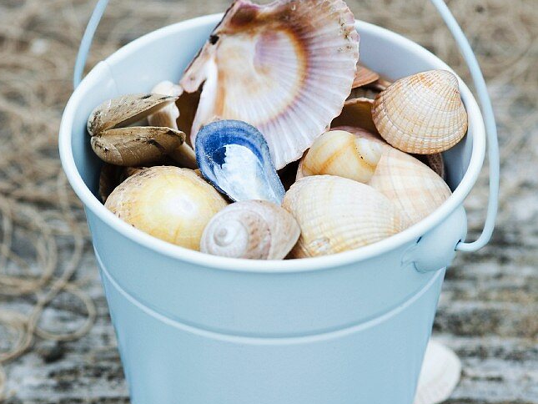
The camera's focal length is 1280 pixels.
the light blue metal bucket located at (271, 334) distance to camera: 0.388 meters
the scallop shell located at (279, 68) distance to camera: 0.439 meters
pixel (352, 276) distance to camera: 0.377 meters
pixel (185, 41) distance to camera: 0.456 meters
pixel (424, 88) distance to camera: 0.414 meters
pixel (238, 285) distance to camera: 0.374 meters
